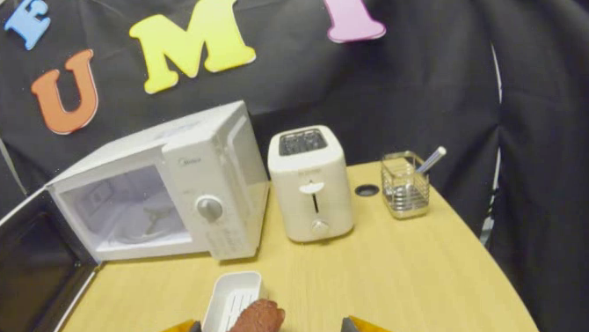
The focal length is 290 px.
The distance from the surface at (76, 245) to the surface at (63, 224) is 6 centimeters.
The photo places the surface at (401, 183) at a depth of 51 centimeters.
In this image, the depth of the surface at (261, 212) is roughly 55 centimeters.
Of the surface at (381, 102) and the surface at (63, 224), the one farther from the camera is the surface at (381, 102).
